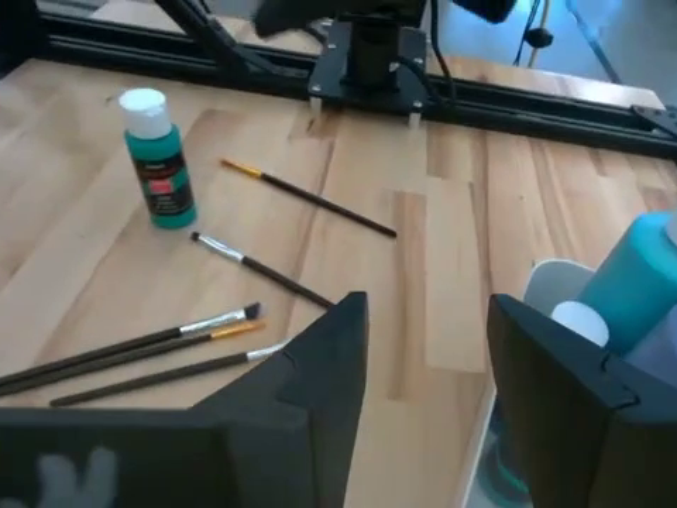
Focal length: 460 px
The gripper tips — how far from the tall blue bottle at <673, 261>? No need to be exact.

0.13 m

